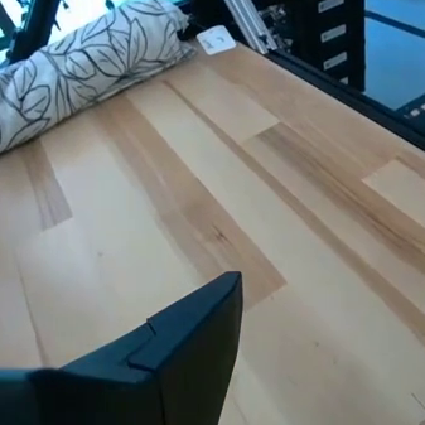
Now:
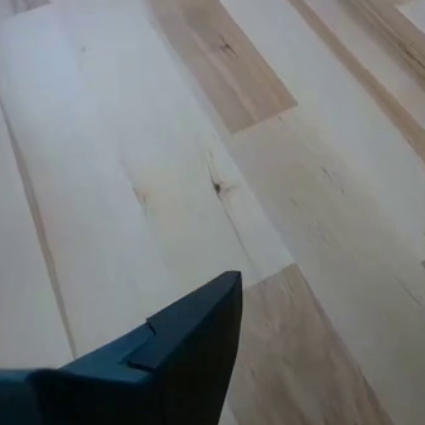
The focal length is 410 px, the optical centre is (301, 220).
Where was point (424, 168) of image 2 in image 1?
[405, 329]
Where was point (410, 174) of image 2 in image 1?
[394, 337]
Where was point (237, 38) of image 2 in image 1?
[230, 227]
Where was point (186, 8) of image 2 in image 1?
[185, 205]
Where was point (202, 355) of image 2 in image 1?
on the gripper
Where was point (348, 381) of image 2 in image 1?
out of view
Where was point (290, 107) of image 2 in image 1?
[281, 286]
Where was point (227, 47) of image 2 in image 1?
[221, 236]
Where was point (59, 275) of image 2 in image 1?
out of view
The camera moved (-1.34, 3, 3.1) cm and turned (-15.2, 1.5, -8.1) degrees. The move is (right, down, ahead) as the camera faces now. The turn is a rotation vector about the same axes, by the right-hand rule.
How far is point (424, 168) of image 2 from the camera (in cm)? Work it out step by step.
In image 1: (405, 329)
Lens distortion: small
With the camera's turn undone = (405, 329) rotated by (15.2, -1.5, 8.1) degrees = (382, 230)
Shift in y = 230 - 168 = 62 px
Pixels from centre = 230 - 220 = 10 px
Depth = (focal length · move down - pixels from centre · move ahead) / shift = (410 · 3 - 10 · 3.1) / 62 = (1230 - 31) / 62 = 1199 / 62 = 19.3 cm
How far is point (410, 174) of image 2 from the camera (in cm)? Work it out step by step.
In image 1: (394, 337)
Lens distortion: small
With the camera's turn undone = (394, 337) rotated by (15.2, -1.5, 8.1) degrees = (370, 236)
Shift in y = 236 - 174 = 62 px
Pixels from centre = 236 - 220 = 16 px
Depth = (focal length · move down - pixels from centre · move ahead) / shift = (410 · 3 - 16 · 3.1) / 62 = (1230 - 49.6) / 62 = 1180.4 / 62 = 19.0 cm
